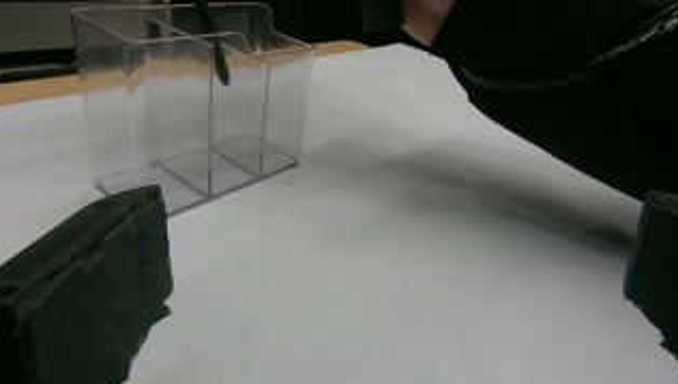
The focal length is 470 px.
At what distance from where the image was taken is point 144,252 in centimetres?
8.3

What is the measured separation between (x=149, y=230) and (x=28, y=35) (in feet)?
6.916

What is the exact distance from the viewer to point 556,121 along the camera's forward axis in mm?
273

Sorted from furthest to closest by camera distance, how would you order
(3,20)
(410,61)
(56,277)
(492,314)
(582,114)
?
(3,20)
(410,61)
(582,114)
(492,314)
(56,277)

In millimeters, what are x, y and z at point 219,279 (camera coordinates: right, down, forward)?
(-60, 44, 236)

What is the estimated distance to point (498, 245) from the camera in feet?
0.977

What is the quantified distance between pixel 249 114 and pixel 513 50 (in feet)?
0.527

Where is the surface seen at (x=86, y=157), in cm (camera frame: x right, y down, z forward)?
(-16.9, -2.3, 31.6)

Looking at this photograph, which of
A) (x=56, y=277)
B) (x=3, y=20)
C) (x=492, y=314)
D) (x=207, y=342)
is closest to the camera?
(x=56, y=277)

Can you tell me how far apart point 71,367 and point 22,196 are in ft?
0.832

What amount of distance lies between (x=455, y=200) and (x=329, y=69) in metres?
0.291

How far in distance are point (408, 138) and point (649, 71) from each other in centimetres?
21.0

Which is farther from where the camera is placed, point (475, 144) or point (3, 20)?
point (3, 20)

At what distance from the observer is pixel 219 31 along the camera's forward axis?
0.306 m

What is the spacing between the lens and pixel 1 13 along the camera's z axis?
1.678 m

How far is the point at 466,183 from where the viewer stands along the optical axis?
0.365m

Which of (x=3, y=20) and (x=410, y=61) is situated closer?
(x=410, y=61)

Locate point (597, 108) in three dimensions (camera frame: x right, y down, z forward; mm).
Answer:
(146, -47, 258)

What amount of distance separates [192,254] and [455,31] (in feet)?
0.639

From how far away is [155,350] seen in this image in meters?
0.195

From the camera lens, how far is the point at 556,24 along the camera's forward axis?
250 millimetres

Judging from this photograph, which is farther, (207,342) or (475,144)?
(475,144)

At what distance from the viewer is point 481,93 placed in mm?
297
